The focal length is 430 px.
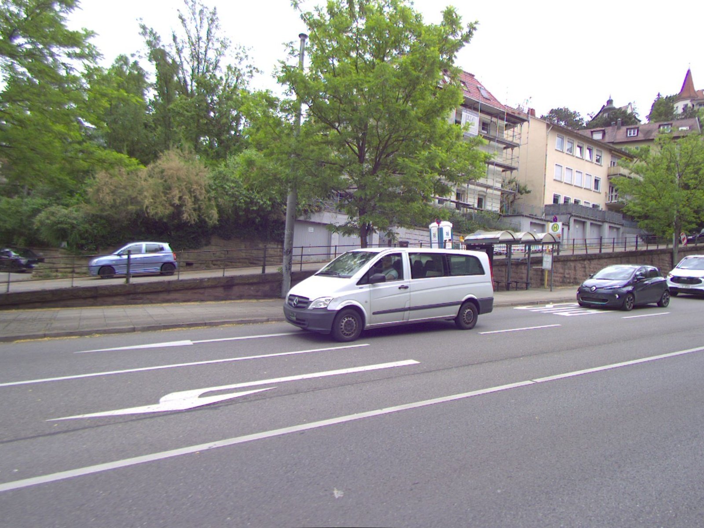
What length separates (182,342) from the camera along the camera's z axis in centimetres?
797

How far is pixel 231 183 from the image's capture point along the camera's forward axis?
70.4 feet

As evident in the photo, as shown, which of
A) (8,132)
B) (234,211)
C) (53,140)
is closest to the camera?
(8,132)

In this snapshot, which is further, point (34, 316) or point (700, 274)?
point (700, 274)

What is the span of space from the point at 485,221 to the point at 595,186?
843 inches

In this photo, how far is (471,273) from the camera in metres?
10.6

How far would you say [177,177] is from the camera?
21.6 metres

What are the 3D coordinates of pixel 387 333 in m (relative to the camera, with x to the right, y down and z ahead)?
(0.75, 1.42, 9.22)

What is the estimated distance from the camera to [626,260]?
94.9 feet

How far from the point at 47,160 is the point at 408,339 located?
30.0 feet

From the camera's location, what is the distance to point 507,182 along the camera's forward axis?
151ft

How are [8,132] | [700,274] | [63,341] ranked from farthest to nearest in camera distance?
[700,274] → [8,132] → [63,341]

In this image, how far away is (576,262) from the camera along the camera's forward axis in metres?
25.7

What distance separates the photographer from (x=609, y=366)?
6.68 m

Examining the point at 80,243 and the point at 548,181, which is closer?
the point at 80,243

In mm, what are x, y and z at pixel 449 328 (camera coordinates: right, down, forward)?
(2200, 1420, 9854)

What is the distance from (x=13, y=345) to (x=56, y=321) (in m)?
1.77

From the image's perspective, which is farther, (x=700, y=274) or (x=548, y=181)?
(x=548, y=181)

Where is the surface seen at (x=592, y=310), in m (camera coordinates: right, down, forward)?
(7.63, 1.42, 13.83)

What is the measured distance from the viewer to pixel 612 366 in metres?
6.64

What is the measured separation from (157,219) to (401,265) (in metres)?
16.6

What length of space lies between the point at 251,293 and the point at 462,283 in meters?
7.90

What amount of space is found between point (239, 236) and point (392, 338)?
16991mm
